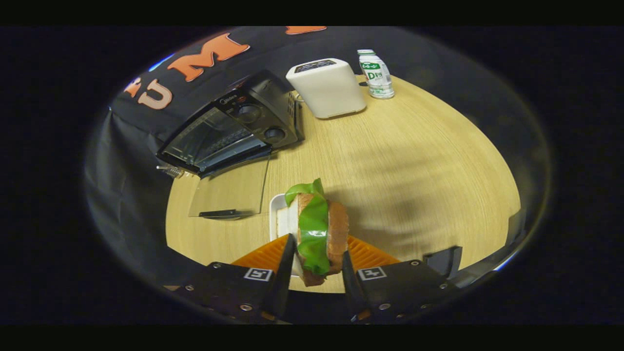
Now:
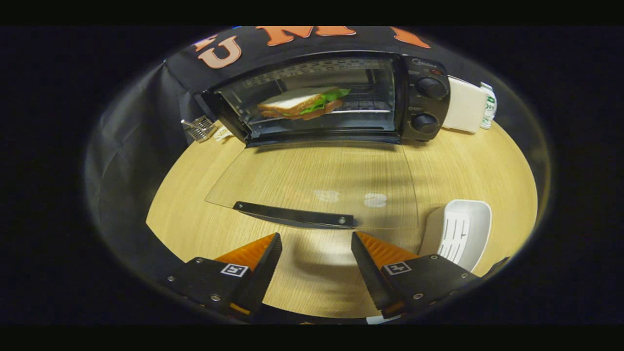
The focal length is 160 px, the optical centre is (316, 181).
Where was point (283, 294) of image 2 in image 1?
hidden
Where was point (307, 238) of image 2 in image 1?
[236, 229]
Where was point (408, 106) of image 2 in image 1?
[253, 129]
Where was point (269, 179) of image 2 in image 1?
[216, 197]
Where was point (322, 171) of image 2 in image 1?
[237, 185]
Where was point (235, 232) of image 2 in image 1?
[207, 235]
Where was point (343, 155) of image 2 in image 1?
[247, 171]
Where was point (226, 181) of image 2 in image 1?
[198, 204]
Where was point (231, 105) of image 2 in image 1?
[177, 156]
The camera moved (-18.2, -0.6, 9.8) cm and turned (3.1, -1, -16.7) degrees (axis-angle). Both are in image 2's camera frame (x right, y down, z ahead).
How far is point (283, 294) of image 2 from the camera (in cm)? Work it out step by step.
Match in image 1: hidden, so can't triangulate
Depth by eye ≈ 15.6 cm
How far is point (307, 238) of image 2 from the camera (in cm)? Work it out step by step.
Match in image 1: (236, 229)
Lens distortion: too large to triangulate
Depth by eye ≈ 19.7 cm
